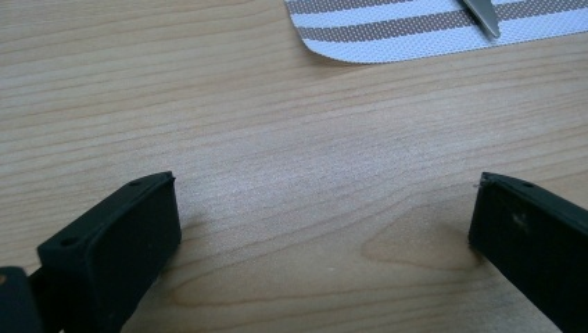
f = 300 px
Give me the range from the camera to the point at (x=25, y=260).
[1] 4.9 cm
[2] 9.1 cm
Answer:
[2]
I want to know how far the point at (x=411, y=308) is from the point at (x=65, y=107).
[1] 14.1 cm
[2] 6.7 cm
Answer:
[1]
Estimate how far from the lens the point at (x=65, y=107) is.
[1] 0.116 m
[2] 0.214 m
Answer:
[1]
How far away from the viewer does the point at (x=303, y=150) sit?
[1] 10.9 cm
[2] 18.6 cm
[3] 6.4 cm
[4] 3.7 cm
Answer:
[1]
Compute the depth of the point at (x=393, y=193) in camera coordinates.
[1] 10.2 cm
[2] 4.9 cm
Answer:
[1]
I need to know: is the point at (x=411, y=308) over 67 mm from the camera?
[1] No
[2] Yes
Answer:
[2]
